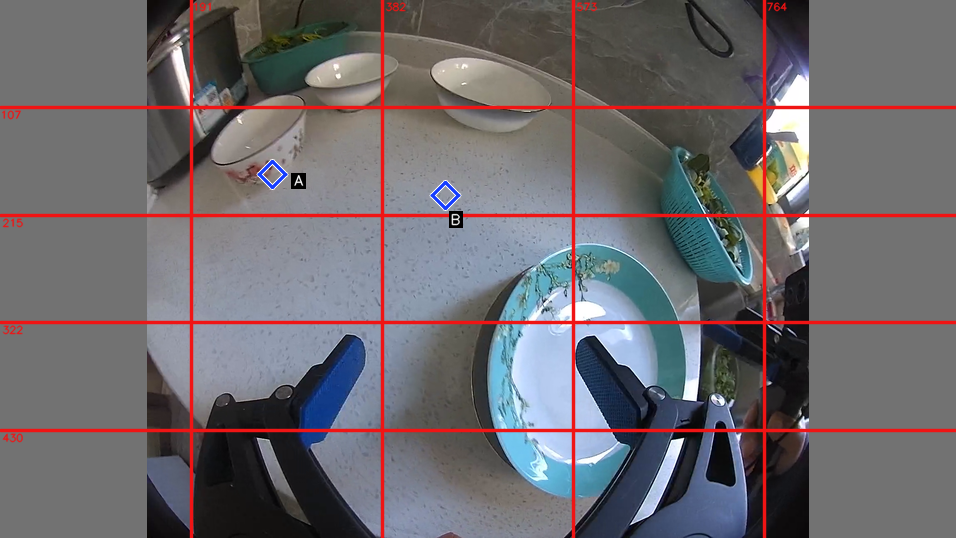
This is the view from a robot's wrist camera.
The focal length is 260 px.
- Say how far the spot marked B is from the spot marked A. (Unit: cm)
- 21.7 cm.
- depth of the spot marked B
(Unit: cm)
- 25.5 cm.
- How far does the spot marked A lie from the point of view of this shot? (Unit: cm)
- 20.8 cm.
